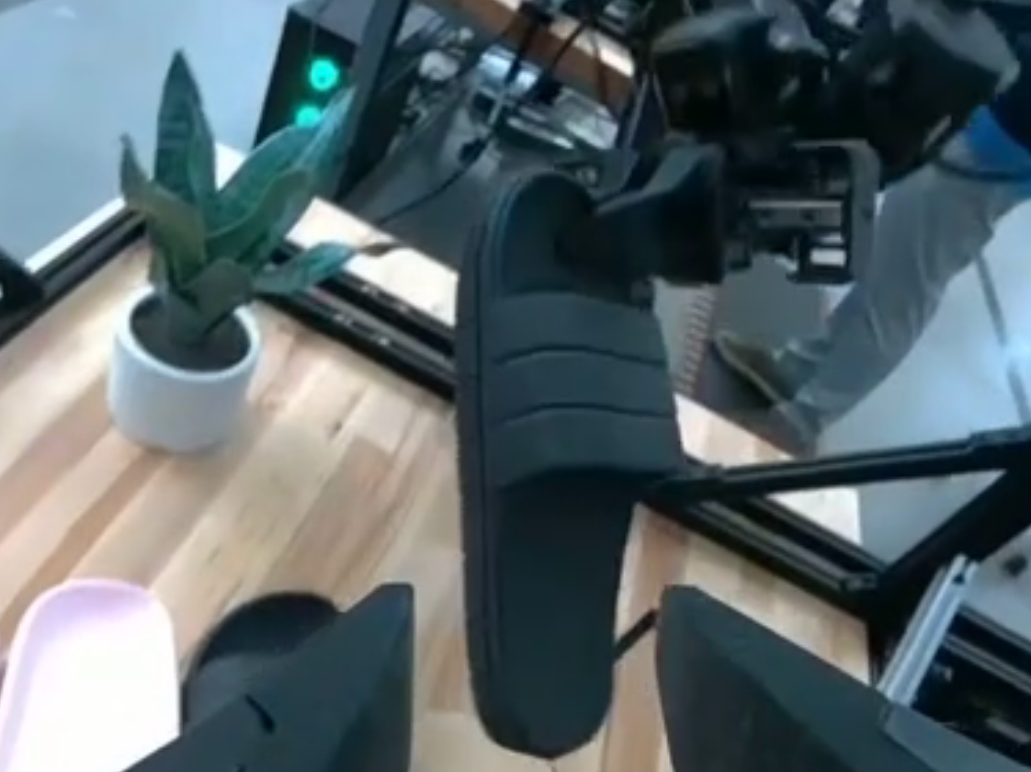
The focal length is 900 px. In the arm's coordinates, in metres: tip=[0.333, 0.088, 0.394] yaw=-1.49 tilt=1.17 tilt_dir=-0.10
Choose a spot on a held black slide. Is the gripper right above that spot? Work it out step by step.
Held black slide: pixel (544, 445)
Spot straight below the gripper: below the picture
Gap right in the picture ≈ 0.073 m
Gap up in the picture ≈ 0.191 m
Picture right, in the arm's axes = (cos(yaw), sin(yaw)) = (cos(-1.49), sin(-1.49)) = (0.081, -0.997)
Picture up, in the arm's axes = (-sin(yaw), cos(yaw)) = (0.997, 0.081)
Move = gap right * picture right + gap up * picture up = 0.073 * (0.081, -0.997) + 0.191 * (0.997, 0.081) = (0.196, -0.057) m
New position = tip + move = (0.333, 0.088) + (0.196, -0.057) = (0.529, 0.031) m
Distance to move = sqrt(0.196^2 + (-0.057)^2) = 0.204 m
Lined up (within 0.02 m)? 0.204 >= 0.02, so no
